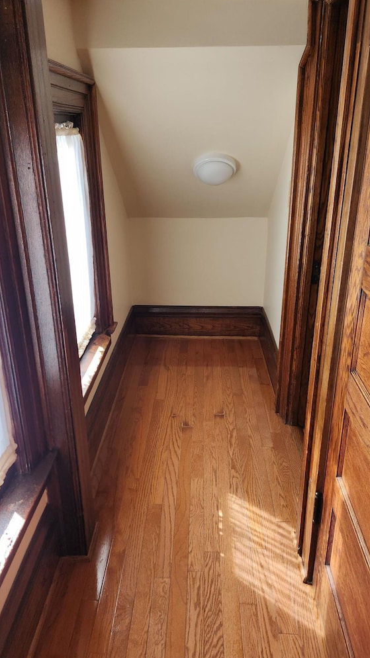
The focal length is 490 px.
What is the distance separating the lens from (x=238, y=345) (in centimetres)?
340

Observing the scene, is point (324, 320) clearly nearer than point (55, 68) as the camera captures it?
Yes

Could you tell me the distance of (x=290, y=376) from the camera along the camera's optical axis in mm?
2416

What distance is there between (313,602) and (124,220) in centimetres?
239

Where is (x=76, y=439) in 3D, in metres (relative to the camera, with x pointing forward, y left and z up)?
(1.58, 0.35, -0.36)

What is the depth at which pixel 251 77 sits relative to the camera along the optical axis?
2172 mm

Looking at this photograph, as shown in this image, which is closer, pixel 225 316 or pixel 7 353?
pixel 7 353

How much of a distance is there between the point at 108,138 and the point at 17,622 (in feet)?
7.08

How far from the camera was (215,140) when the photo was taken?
101 inches

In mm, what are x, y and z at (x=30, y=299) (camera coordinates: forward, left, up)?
(1383, 433, 82)

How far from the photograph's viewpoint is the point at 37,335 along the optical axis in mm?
1422

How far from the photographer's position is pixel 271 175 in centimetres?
284

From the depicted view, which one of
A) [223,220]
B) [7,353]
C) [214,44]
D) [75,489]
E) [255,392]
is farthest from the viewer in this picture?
[223,220]

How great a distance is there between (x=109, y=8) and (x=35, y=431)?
5.43 ft

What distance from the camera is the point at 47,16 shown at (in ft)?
5.52

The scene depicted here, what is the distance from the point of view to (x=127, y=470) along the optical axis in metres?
2.14

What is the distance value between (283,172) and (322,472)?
1784mm

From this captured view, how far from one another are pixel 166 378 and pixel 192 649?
5.40 feet

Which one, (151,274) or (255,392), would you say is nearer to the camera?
(255,392)

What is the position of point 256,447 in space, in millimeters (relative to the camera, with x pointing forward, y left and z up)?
(2300, -333, -555)

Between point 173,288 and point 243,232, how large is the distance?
2.00 feet

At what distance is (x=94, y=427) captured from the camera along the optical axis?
2.23 m

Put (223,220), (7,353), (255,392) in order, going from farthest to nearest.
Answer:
(223,220), (255,392), (7,353)
